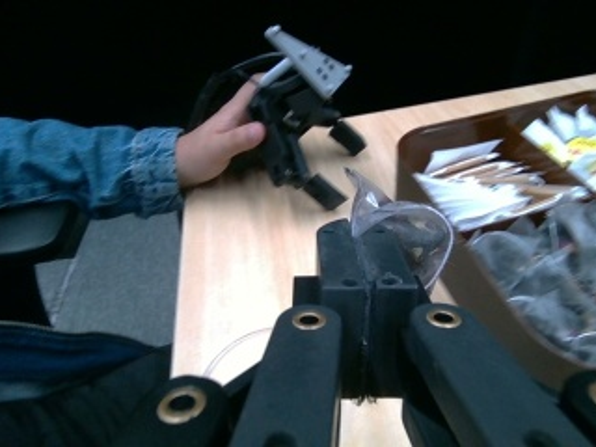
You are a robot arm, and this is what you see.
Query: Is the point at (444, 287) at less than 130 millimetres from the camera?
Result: No.
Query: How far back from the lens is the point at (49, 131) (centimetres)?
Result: Looks like 39.8 centimetres.
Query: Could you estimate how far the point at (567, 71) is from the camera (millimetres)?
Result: 1226 millimetres.
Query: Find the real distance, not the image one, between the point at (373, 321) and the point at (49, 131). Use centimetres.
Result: Estimated: 42.1 centimetres.
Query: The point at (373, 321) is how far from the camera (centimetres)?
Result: Looks like 8.1 centimetres.
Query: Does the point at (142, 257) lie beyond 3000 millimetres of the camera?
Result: No.
